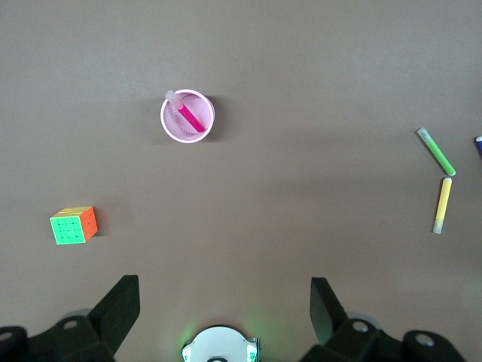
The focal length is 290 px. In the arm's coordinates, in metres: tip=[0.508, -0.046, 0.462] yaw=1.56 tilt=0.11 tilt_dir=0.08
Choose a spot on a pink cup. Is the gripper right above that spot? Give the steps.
Pink cup: pixel (175, 130)
Spot straight below the gripper: (236, 169)
Gap right in the image ≈ -0.111 m
Gap up in the image ≈ 0.085 m
Image right, in the arm's axes = (cos(yaw), sin(yaw)) = (cos(1.56), sin(1.56)) = (0.011, 1.000)
Image up, in the arm's axes = (-sin(yaw), cos(yaw)) = (-1.000, 0.011)
Move = gap right × image right + gap up × image up = -0.111 × (0.011, 1.000) + 0.085 × (-1.000, 0.011) = (-0.086, -0.110) m
New position = tip + move = (0.508, -0.046) + (-0.086, -0.110) = (0.422, -0.156) m
Distance to move = √((-0.086)² + (-0.110)²) = 0.140 m
Lined up (within 0.02 m)? 0.140 ≥ 0.02, so no
